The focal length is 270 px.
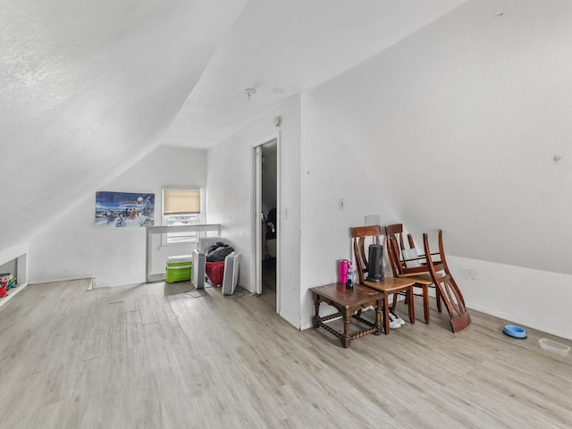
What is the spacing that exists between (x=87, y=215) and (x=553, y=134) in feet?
19.3

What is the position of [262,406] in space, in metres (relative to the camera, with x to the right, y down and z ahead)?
(-0.15, 1.22, 1.71)

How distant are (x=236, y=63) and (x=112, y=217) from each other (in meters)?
3.96

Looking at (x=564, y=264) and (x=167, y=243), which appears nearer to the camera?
(x=564, y=264)

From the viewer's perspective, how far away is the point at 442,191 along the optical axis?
2.73 metres

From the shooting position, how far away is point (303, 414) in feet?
5.40

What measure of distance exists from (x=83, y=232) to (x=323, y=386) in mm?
4652

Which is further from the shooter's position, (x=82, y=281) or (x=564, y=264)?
(x=82, y=281)

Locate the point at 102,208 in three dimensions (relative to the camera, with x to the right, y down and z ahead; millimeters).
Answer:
(-3203, -101, 4680)

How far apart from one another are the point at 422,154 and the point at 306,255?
147 cm

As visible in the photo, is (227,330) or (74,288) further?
(74,288)

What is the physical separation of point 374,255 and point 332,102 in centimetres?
165

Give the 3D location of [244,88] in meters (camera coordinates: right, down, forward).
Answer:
(-0.41, -1.23, 2.62)

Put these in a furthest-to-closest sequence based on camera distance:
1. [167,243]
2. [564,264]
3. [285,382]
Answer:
[167,243] > [564,264] > [285,382]

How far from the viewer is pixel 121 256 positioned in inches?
191

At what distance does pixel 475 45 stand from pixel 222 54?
5.58ft

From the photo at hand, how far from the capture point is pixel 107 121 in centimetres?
165

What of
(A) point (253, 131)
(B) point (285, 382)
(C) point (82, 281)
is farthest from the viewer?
(C) point (82, 281)

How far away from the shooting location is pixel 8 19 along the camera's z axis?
0.53m

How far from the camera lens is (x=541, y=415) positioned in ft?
5.42

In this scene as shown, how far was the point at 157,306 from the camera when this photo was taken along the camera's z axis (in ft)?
11.0

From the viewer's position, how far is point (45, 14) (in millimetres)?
575

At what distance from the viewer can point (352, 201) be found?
3107 mm
